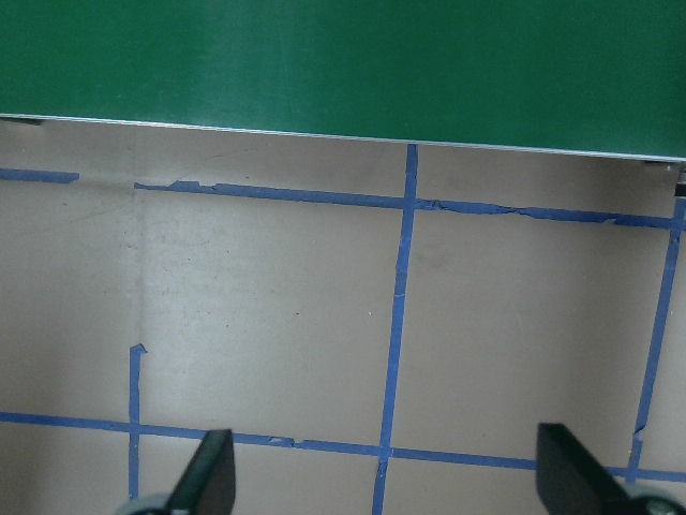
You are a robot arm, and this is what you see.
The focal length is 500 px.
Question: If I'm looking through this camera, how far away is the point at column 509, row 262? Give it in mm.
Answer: 454 mm

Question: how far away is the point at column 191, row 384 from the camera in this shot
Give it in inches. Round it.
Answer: 19 in

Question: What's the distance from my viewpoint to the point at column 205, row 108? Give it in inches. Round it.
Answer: 15 in

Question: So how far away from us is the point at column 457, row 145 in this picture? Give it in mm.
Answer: 368 mm

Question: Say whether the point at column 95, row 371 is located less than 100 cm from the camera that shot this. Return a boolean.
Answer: true

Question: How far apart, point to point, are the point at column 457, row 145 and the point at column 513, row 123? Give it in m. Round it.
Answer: 0.04 m

